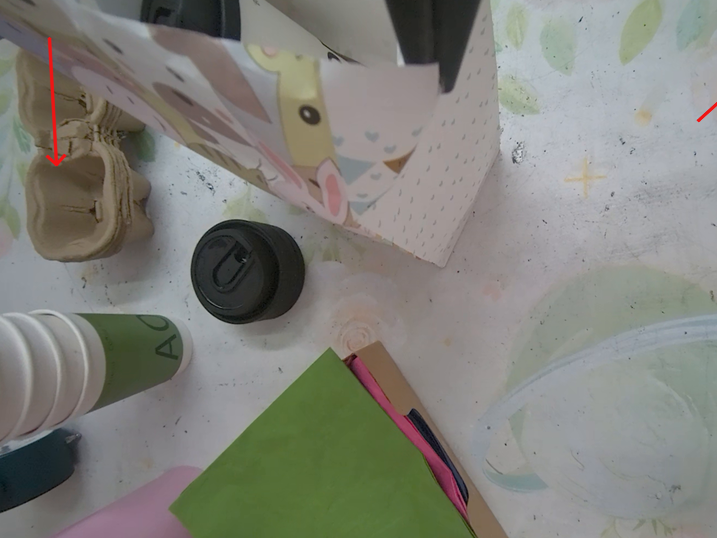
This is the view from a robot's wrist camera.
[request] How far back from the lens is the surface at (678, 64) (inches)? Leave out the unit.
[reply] 10.1
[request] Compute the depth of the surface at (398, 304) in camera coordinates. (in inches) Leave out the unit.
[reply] 13.5
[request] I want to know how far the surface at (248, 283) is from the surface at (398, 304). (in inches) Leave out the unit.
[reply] 5.2
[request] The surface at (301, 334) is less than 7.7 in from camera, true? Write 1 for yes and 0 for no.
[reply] 0
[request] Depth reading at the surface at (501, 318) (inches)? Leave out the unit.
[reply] 12.1
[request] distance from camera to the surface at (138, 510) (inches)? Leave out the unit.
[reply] 14.3
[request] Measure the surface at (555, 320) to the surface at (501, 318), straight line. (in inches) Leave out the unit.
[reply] 1.8
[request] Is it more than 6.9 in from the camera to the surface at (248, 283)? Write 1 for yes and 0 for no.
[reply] 1
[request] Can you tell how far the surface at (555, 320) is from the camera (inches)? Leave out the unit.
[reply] 11.3
